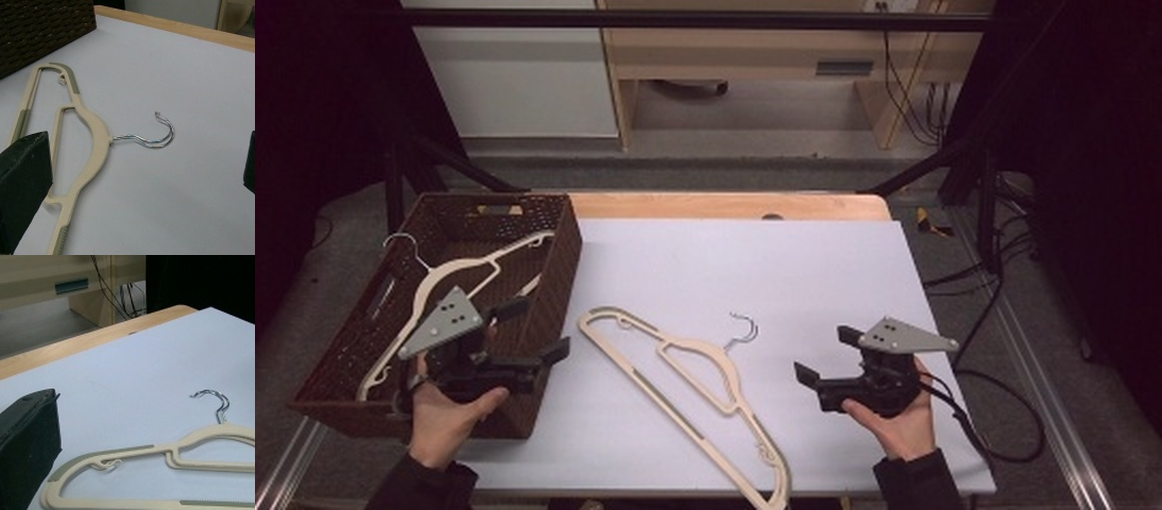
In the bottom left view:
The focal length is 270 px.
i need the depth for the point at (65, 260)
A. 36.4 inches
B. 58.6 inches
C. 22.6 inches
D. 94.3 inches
B
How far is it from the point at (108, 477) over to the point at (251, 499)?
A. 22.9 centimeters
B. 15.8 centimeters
B
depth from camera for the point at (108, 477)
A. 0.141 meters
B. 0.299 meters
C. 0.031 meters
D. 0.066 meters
B
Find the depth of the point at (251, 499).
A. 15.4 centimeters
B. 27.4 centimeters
B
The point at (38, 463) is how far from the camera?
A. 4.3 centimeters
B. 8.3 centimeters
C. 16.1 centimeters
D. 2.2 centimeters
B
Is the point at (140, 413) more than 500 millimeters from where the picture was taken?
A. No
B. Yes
A
